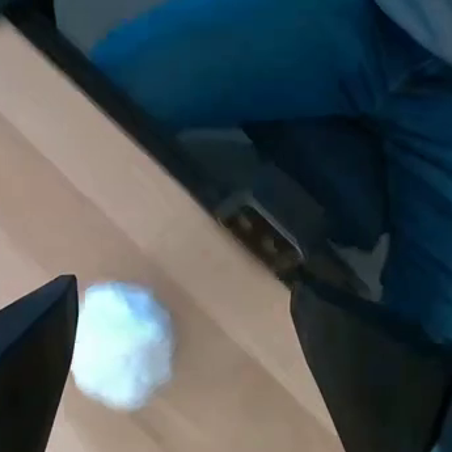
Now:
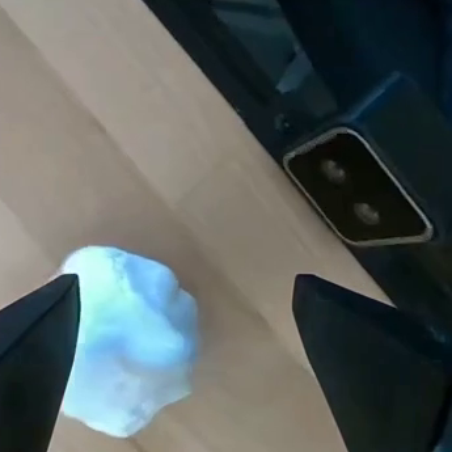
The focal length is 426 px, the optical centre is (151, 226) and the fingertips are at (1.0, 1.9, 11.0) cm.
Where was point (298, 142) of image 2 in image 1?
[224, 206]
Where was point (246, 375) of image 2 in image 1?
[214, 366]
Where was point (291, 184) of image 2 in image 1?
[228, 233]
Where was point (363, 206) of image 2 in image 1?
[269, 242]
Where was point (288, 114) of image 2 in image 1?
[220, 186]
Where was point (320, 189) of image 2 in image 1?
[242, 234]
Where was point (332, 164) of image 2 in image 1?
[244, 219]
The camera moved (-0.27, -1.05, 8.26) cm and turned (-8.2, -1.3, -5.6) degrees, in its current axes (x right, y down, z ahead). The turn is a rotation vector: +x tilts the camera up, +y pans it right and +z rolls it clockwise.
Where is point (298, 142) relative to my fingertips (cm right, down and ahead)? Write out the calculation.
Same point in image 1: (224, 206)
Lens distortion: small
With the camera's turn undone = (224, 206) rotated by (8.2, 1.3, 5.6) degrees = (240, 152)
Disparity in x = 240 - 298 = -58 px
Pixels from centre = 240 - 151 = 89 px
Depth = (focal length · move right - pixels from centre · move ahead) / disparity = (426 · (-0.27) - 89 · 8.26) / (-58) = (-115.02 - 735.14) / (-58) = -850.16 / (-58) = 14.7 cm
Right of the camera = (x - centre x) · depth / focal length = (298 - 151) · 14.7 / 426 = 5.1 cm
Down from the camera = (y - centre y) · depth / focal length = (142 - 226) · 14.7 / 426 = -2.9 cm
Offset = (right, down, depth) - fingertips = (5.1, -2.9, 14.7) - (1.0, 1.9, 11.0) = (4.1, -4.8, 3.7) cm
Would the fingertips close on that exact spot? no
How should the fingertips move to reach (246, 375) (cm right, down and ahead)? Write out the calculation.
Same point in image 1: (214, 366)
Lens distortion: small
With the camera's turn undone = (214, 366) rotated by (8.2, 1.3, 5.6) degrees = (211, 307)
Disparity in y = 307 - 375 = -68 px
Pixels from centre = 307 - 226 = 81 px
Depth = (focal length · move down - pixels from centre · move ahead) / disparity = (426 · (-1.05) - 81 · 8.26) / (-68) = (-447.3 - 669.06) / (-68) = -1116.36 / (-68) = 16.4 cm
Right of the camera = (x - centre x) · depth / focal length = (246 - 151) · 16.4 / 426 = 3.7 cm
Down from the camera = (y - centre y) · depth / focal length = (375 - 226) · 16.4 / 426 = 5.7 cm
Offset = (right, down, depth) - fingertips = (3.7, 5.7, 16.4) - (1.0, 1.9, 11.0) = (2.7, 3.8, 5.4) cm
Would the fingertips close on that exact spot? no
